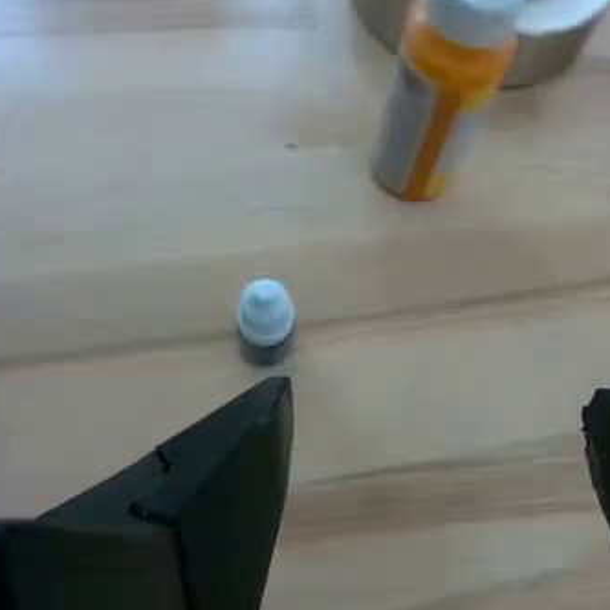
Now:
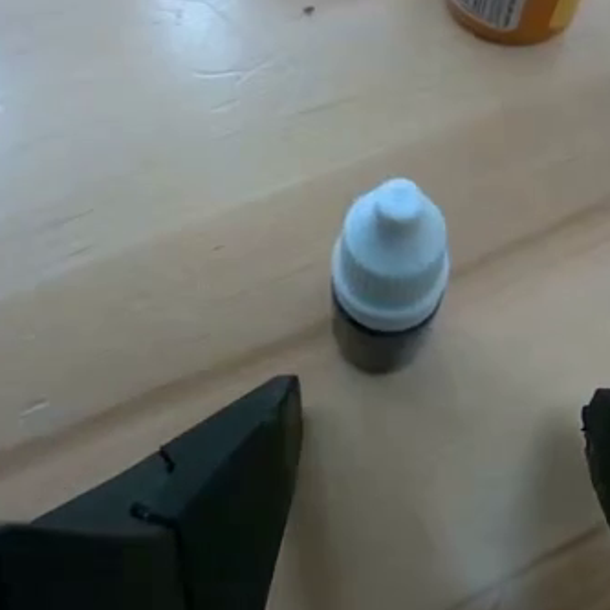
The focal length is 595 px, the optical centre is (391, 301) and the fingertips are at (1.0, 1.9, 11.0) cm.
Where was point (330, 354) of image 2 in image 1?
[233, 350]
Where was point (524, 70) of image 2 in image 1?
[407, 217]
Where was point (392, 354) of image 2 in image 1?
[268, 358]
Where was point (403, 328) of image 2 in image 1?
[264, 346]
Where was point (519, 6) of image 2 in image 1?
[405, 179]
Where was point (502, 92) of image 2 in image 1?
[390, 227]
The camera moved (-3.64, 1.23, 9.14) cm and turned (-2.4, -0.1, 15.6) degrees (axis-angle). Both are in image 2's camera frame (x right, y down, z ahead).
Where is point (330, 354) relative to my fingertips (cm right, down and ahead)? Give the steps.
Same point in image 1: (233, 350)
Lens distortion: small
Without the rotation = (233, 350) rotated by (2.4, 0.1, -15.6) degrees = (250, 366)
Disparity in x = 250 - 330 = -80 px
Pixels from centre = 250 - 391 = -141 px
Depth = (focal length · move right - pixels from centre · move ahead) / disparity = (595 · (-3.64) - (-141) · 9.14) / (-80) = (-2165.8 - (-1288.74)) / (-80) = -877.06 / (-80) = 11.0 cm
Right of the camera = (x - centre x) · depth / focal length = (330 - 391) · 11.0 / 595 = -1.1 cm
Down from the camera = (y - centre y) · depth / focal length = (354 - 301) · 11.0 / 595 = 1.0 cm
From the fingertips = (right, down, depth) - fingertips = (-1.1, 1.0, 11.0) - (1.0, 1.9, 11.0) = (-2.1, -0.9, 0.0) cm
Would the fingertips close on that exact spot? maybe
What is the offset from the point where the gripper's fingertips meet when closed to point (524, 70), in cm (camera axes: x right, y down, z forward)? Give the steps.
Same point in image 1: (407, 217)
Lens distortion: small
Without the rotation = (407, 217) rotated by (2.4, 0.1, -15.6) degrees = (381, 190)
Disparity in x = 381 - 524 = -143 px
Pixels from centre = 381 - 391 = -10 px
Depth = (focal length · move right - pixels from centre · move ahead) / disparity = (595 · (-3.64) - (-10) · 9.14) / (-143) = (-2165.8 - (-91.4)) / (-143) = -2074.4 / (-143) = 14.5 cm
Right of the camera = (x - centre x) · depth / focal length = (524 - 391) · 14.5 / 595 = 3.2 cm
Down from the camera = (y - centre y) · depth / focal length = (70 - 301) · 14.5 / 595 = -5.6 cm
From the fingertips = (right, down, depth) - fingertips = (3.2, -5.6, 14.5) - (1.0, 1.9, 11.0) = (2.2, -7.5, 3.5) cm
Would the fingertips close on that exact spot? no
